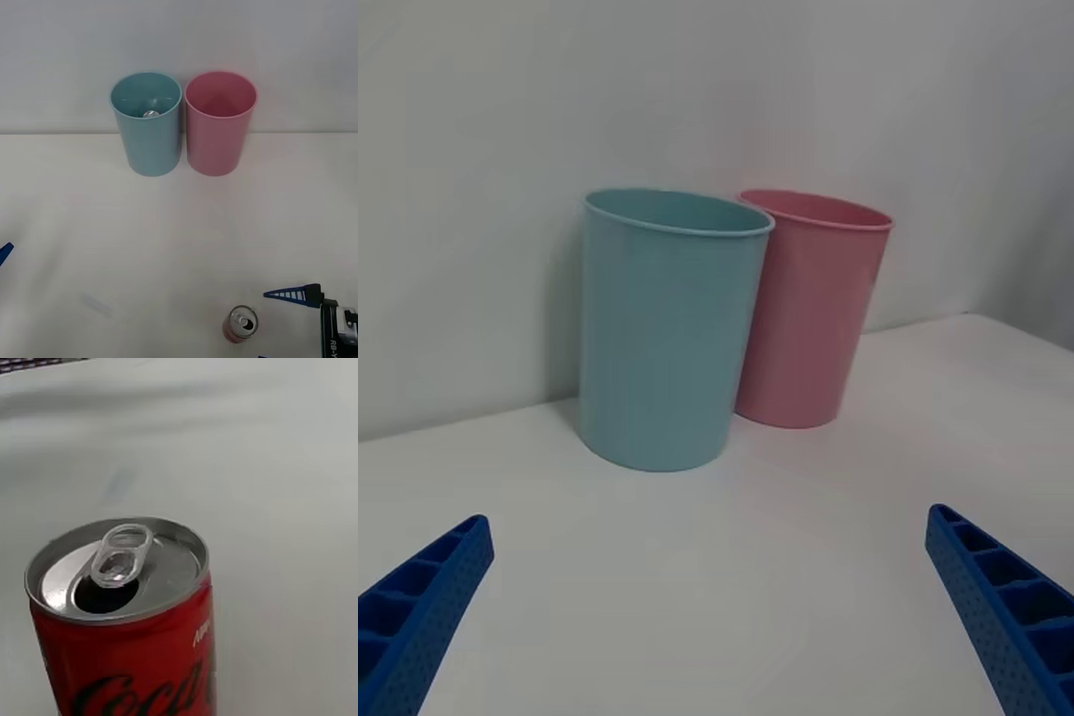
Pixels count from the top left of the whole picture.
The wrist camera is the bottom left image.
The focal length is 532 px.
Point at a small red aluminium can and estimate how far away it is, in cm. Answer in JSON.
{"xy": [133, 681], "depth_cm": 14.0}
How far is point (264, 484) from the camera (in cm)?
42.2
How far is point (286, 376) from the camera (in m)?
0.68
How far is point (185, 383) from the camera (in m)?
0.69
